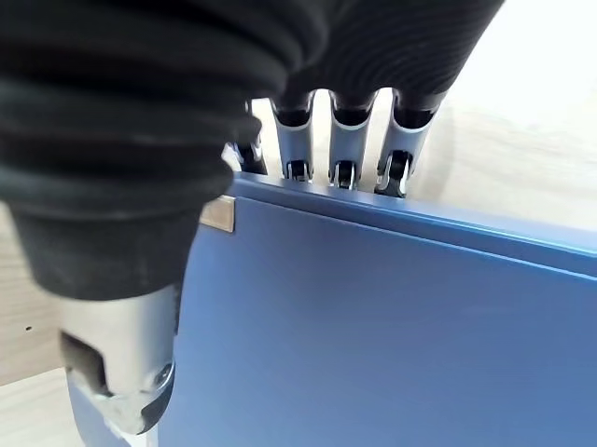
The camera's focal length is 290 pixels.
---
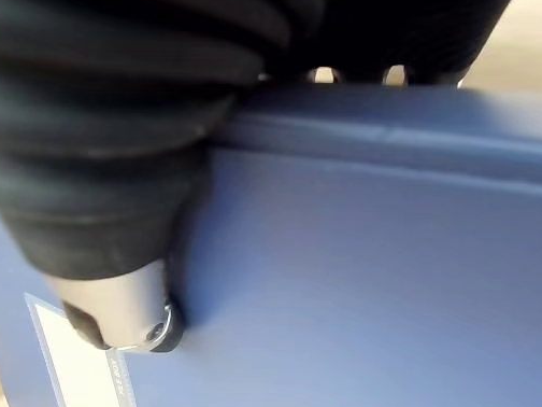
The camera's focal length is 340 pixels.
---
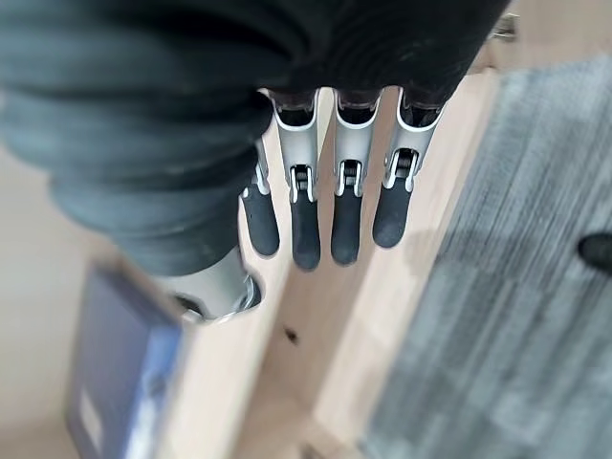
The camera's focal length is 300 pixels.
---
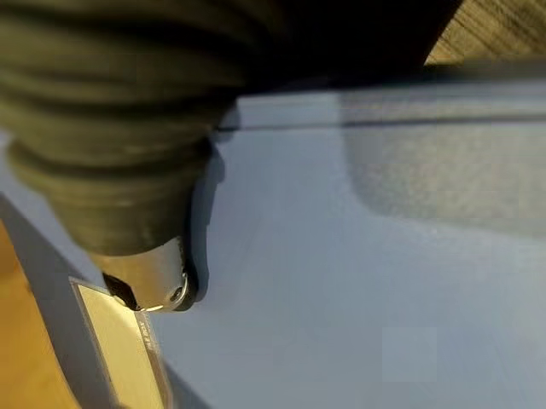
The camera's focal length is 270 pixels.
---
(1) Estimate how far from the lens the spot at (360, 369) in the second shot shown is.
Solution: About 7 centimetres
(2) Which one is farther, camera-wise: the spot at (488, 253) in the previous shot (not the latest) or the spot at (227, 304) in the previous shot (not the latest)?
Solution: The spot at (488, 253) in the previous shot (not the latest)
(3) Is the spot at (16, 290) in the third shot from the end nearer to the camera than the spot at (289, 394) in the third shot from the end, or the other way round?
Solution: The spot at (289, 394) in the third shot from the end
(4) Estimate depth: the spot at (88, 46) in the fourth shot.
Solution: About 6 centimetres
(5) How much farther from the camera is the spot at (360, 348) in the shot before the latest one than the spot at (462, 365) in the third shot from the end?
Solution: 57 centimetres
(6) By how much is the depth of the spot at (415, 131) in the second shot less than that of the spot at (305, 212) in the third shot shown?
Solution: 8 centimetres
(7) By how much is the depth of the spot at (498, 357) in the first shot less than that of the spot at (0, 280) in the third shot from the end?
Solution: 3 centimetres
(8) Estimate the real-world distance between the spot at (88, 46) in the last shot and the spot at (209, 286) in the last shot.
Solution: About 7 centimetres
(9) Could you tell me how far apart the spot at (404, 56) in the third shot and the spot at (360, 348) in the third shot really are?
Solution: About 63 centimetres
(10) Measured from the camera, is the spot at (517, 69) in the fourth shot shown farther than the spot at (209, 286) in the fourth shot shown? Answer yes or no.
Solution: No
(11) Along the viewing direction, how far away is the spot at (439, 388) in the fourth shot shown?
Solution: About 6 centimetres
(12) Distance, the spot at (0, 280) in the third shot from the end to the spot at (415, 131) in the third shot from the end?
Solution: About 15 centimetres
